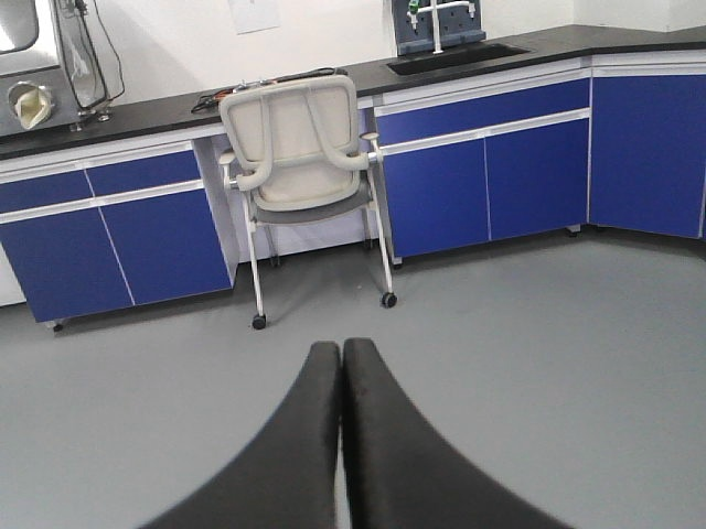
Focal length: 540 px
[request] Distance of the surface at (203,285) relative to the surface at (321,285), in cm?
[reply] 46.2
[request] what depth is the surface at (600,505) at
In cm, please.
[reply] 113.1
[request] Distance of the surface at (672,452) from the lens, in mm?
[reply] 1220
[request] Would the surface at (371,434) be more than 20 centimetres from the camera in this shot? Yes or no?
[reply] No
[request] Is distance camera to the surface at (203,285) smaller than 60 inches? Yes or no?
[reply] No
